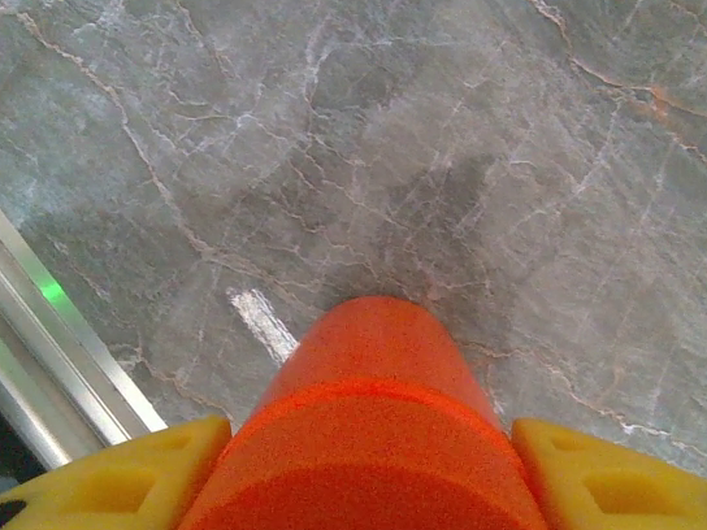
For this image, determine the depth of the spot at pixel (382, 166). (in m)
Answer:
roughly 0.156 m
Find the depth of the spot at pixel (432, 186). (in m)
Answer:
roughly 0.154 m
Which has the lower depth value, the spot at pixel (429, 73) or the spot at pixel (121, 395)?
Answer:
the spot at pixel (429, 73)
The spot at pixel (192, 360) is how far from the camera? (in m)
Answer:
roughly 0.173 m
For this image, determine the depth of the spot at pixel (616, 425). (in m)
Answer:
roughly 0.155 m
